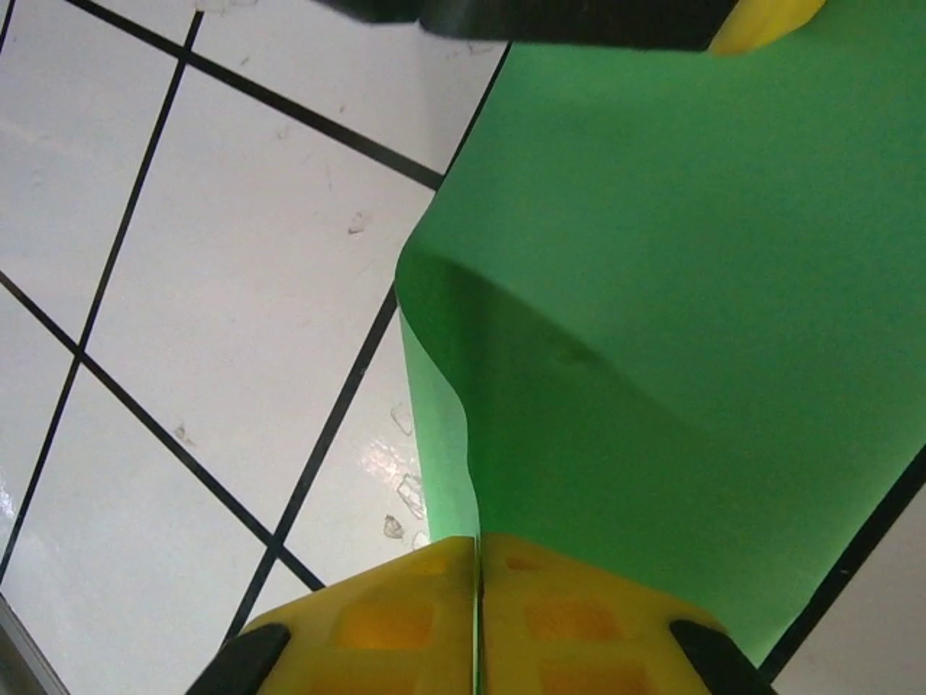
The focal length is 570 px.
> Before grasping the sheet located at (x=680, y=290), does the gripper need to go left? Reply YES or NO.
NO.
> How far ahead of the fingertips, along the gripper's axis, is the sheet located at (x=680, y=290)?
3.1 centimetres.
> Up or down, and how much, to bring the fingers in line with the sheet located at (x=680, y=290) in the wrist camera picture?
Up by 3.6 centimetres.
